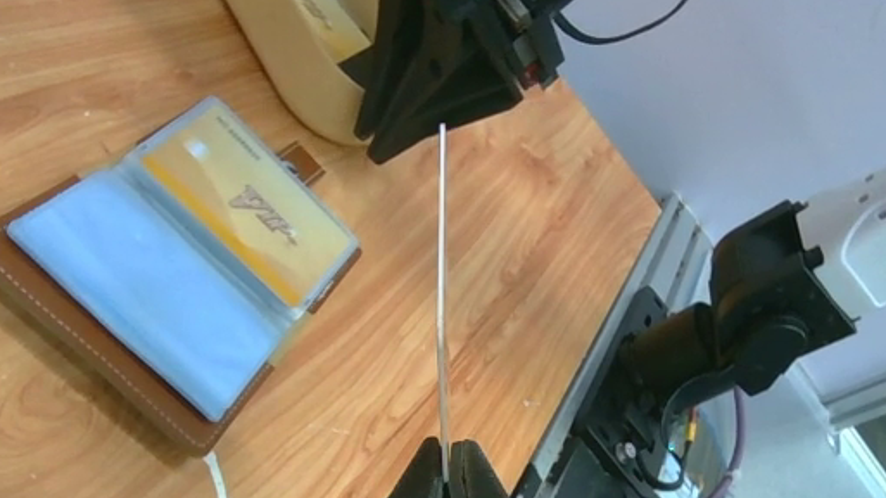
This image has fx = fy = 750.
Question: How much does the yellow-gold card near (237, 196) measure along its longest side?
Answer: 9.4 cm end to end.

